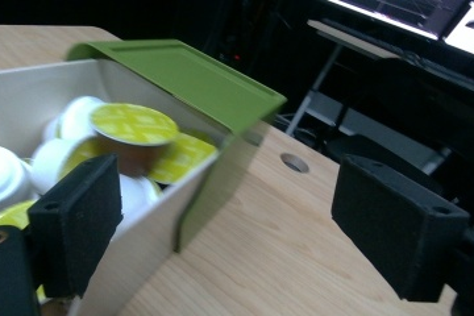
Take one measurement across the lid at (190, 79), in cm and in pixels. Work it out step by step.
Real size: about 14.4 cm
Edge pixels: (106, 42), (270, 114)
Size in the image = sqrt((270 - 106)^2 + (114 - 42)^2) = 179 px
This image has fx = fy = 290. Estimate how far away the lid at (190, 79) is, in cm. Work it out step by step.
Distance = focal length * real size / size in the image = 290 * 14.4 / 179 = 23.3 cm
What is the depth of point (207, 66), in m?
0.287
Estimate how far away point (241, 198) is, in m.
0.339
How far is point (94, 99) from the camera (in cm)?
21.5
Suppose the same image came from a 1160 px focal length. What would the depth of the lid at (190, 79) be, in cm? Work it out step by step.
Distance = focal length * real size / size in the image = 1160 * 14.4 / 179 = 93.3 cm
